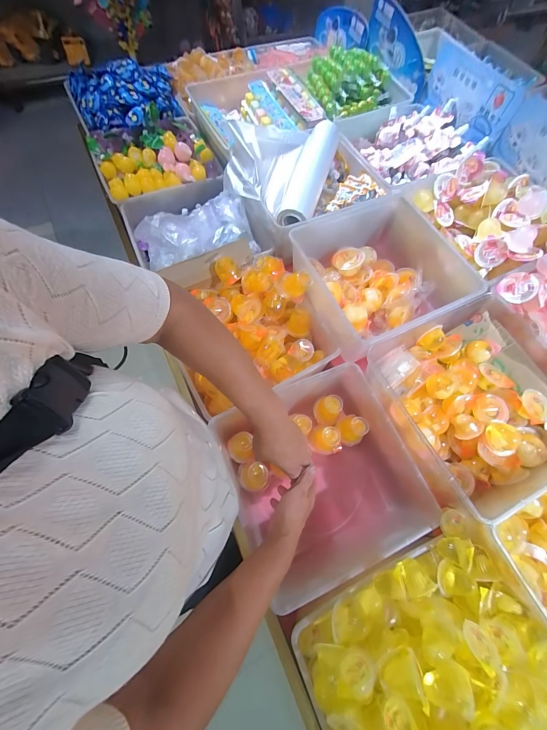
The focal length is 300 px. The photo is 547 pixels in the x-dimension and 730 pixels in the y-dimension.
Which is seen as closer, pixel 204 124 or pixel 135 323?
pixel 135 323

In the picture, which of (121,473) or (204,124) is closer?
(121,473)

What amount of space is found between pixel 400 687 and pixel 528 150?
1.032 metres

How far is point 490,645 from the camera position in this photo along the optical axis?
370mm

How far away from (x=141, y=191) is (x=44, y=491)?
0.766m

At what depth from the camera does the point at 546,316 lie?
553 millimetres

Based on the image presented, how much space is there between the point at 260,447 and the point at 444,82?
108.8 centimetres

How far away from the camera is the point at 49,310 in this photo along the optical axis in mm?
230

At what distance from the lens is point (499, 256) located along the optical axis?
0.629 meters

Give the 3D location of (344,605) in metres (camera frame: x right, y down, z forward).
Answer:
(0.100, 0.338, 0.419)

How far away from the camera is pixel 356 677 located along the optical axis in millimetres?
353

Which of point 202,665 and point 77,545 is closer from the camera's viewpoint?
point 77,545

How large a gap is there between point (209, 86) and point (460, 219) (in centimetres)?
78.3

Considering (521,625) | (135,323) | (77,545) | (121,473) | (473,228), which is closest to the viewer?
(77,545)

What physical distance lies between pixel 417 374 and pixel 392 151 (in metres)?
0.684

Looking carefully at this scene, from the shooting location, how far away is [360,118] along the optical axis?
83.8 cm

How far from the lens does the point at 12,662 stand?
5.99 inches

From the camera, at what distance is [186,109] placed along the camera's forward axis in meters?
0.880

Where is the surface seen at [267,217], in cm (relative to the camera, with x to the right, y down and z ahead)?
(-1.4, -33.0, 66.9)

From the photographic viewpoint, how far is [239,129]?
710 millimetres

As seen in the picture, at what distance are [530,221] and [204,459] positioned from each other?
2.670 feet

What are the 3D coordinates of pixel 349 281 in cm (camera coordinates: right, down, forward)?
(17.4, -19.0, 68.0)

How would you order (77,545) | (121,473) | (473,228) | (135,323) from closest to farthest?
(77,545) → (121,473) → (135,323) → (473,228)
